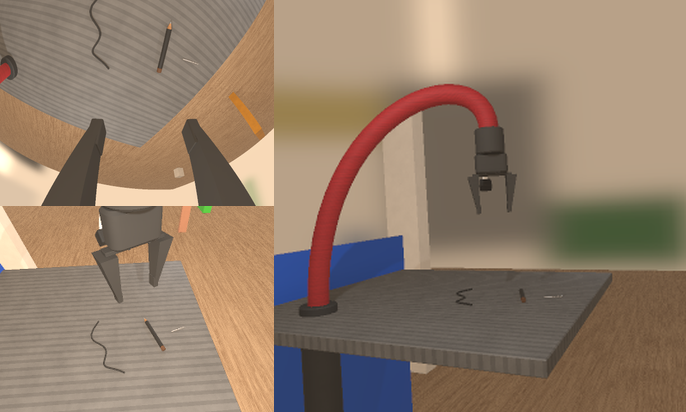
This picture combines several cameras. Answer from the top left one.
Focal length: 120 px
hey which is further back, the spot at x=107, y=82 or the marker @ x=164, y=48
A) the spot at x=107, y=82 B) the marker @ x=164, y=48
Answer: A)
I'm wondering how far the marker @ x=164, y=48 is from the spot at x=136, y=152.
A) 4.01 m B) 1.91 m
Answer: B)
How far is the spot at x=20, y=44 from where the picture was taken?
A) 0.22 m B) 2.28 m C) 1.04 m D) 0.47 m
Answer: A)
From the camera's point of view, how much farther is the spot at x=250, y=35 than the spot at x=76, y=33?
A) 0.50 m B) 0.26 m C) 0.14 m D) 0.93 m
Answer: A)
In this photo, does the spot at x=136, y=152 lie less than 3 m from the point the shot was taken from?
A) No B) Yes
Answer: B)
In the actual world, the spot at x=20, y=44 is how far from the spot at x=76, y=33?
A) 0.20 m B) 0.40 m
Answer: A)
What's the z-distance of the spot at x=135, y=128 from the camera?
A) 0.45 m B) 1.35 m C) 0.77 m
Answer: A)
